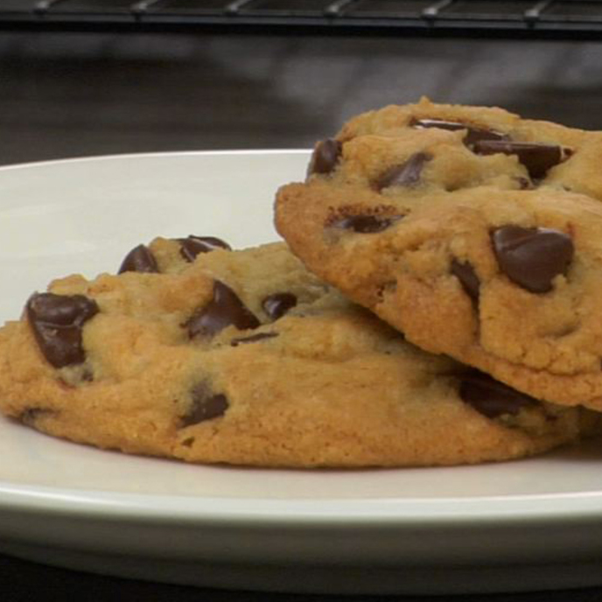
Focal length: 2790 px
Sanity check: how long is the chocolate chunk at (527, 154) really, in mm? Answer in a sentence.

I make the chocolate chunk at (527, 154) about 12 millimetres.

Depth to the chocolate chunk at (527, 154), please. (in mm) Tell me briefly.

368 millimetres from the camera.

